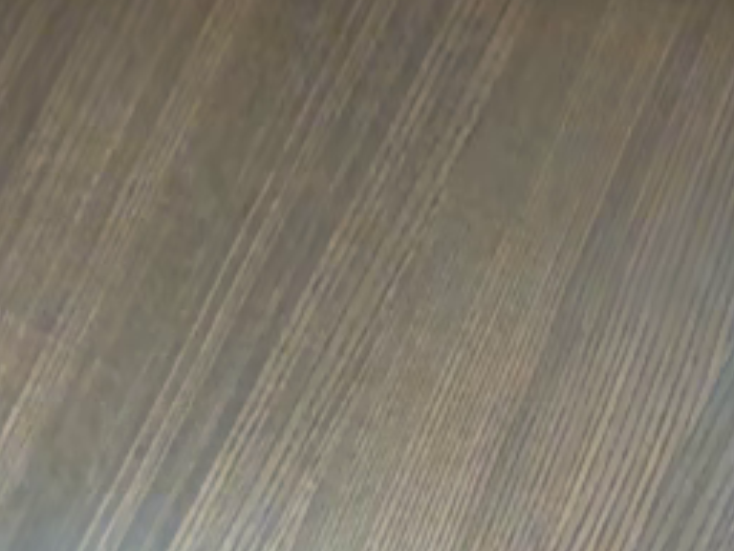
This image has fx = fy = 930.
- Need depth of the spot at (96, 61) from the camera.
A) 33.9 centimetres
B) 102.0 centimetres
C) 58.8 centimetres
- A) 33.9 centimetres
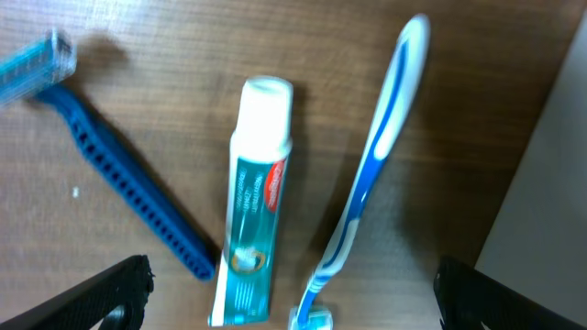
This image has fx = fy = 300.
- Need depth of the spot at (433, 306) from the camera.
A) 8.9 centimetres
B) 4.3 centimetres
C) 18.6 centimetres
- C) 18.6 centimetres
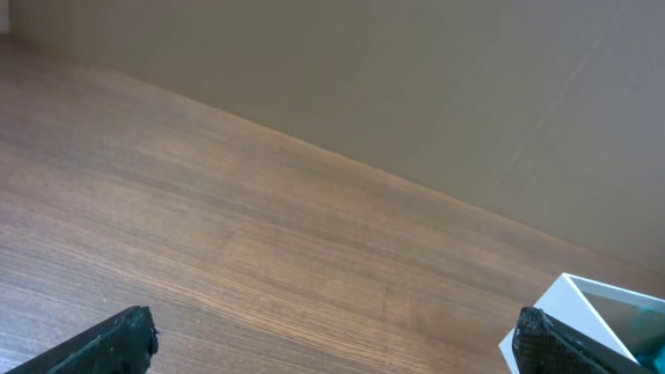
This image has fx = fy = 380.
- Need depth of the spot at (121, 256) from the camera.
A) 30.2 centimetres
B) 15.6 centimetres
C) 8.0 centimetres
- A) 30.2 centimetres
